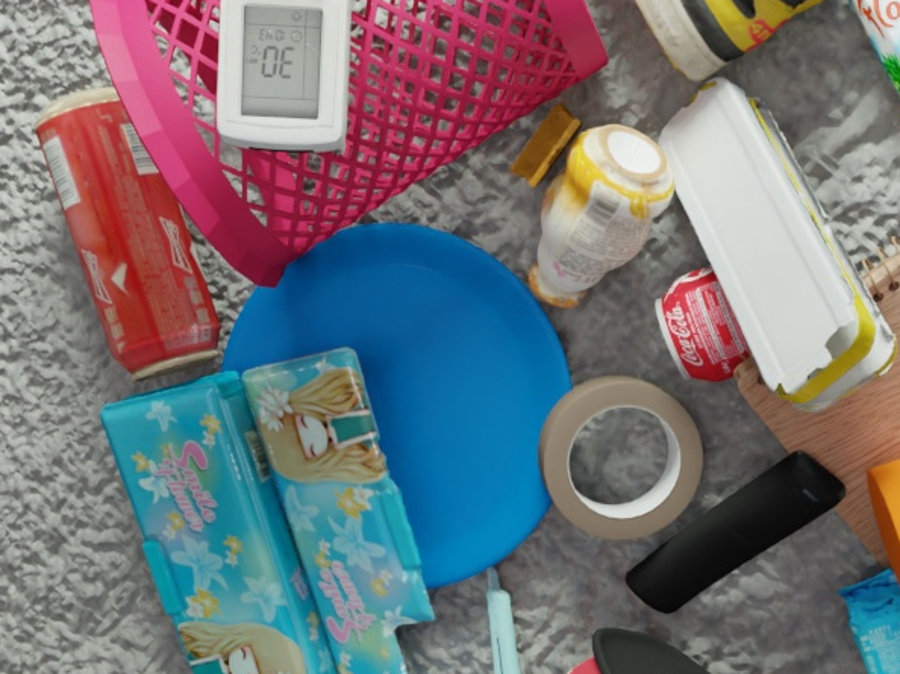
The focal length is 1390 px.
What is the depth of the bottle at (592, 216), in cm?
78.6
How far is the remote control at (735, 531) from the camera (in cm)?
80.4
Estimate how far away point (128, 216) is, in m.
0.810
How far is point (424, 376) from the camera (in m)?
0.840
